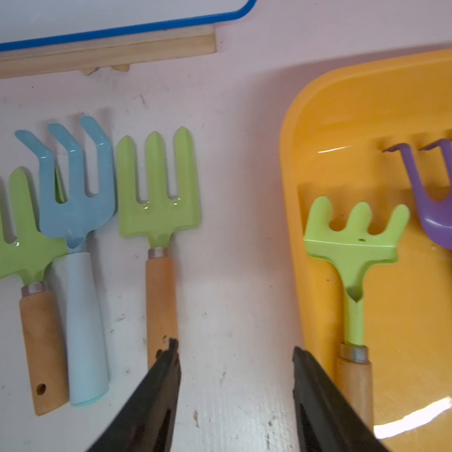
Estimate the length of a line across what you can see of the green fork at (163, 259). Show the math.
True size ~ 16.3 cm
Opposite edges: (152, 133), (171, 338)
Size in pixels = sqrt((171 - 152)**2 + (338 - 133)**2) = 206 px
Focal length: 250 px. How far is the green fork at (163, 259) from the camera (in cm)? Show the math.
Depth = focal length * true size / size in pixels = 250 * 16.3 / 206 = 19.8 cm
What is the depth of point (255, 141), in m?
0.227
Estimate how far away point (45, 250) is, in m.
0.214
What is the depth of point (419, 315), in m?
0.197
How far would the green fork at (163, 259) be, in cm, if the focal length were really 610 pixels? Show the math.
Depth = focal length * true size / size in pixels = 610 * 16.3 / 206 = 48.3 cm
